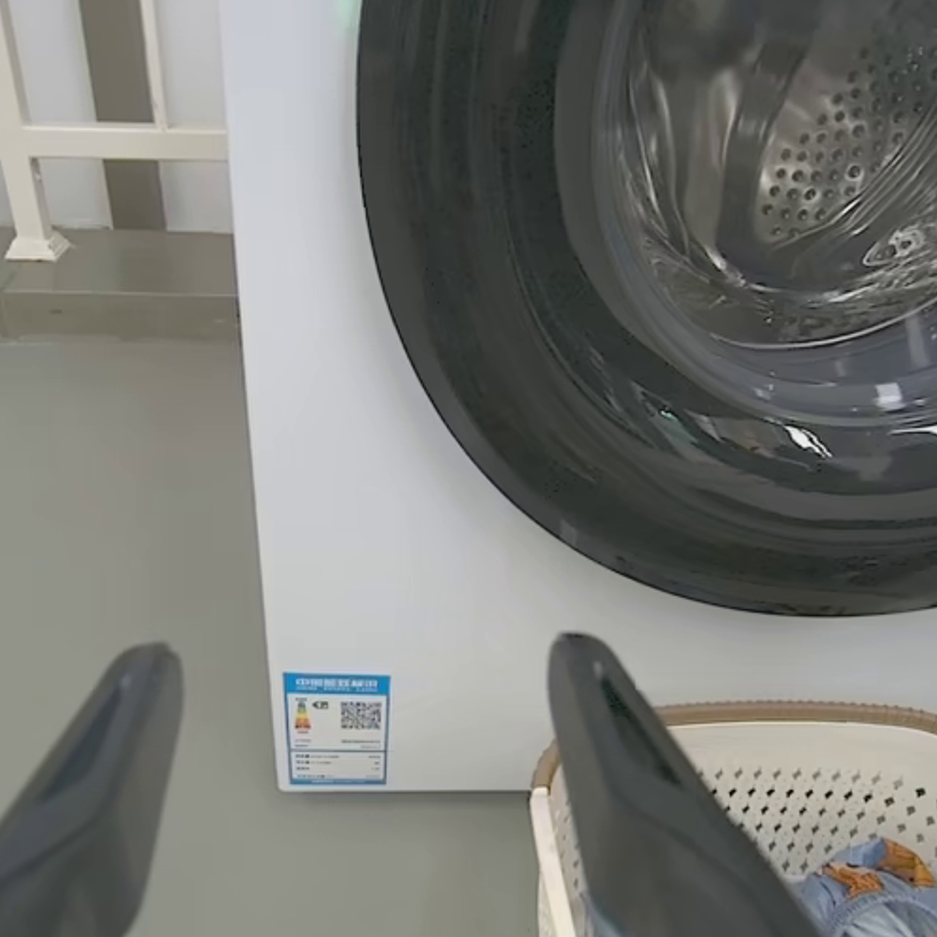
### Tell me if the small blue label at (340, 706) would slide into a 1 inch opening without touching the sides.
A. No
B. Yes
A

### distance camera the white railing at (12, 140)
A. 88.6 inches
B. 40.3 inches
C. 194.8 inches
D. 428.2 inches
B

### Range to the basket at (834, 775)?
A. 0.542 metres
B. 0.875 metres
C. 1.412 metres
A

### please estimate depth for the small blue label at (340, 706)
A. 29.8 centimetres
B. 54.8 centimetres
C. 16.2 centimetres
B

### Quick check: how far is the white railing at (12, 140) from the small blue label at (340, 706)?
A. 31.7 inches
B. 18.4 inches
A

